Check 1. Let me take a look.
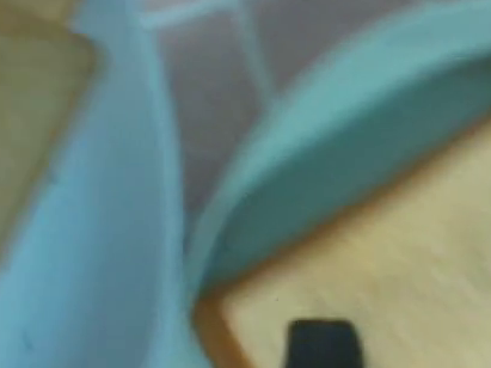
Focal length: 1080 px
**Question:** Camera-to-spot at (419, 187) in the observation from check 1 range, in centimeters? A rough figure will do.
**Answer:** I'd estimate 22 centimeters.

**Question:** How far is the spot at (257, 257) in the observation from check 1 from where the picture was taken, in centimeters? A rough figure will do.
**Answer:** Approximately 21 centimeters.

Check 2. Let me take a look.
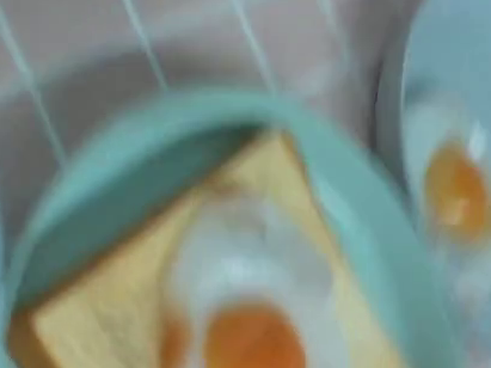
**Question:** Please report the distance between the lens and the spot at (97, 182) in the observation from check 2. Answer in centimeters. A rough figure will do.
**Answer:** That's 30 centimeters.

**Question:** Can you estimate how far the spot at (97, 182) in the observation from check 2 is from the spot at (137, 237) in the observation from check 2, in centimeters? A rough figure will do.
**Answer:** Estimated: 2 centimeters.

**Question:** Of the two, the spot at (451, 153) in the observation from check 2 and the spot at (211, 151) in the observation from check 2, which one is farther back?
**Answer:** The spot at (451, 153) in the observation from check 2 is the farther one.

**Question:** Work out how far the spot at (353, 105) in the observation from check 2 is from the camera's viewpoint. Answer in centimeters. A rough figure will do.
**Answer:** I'd estimate 41 centimeters.

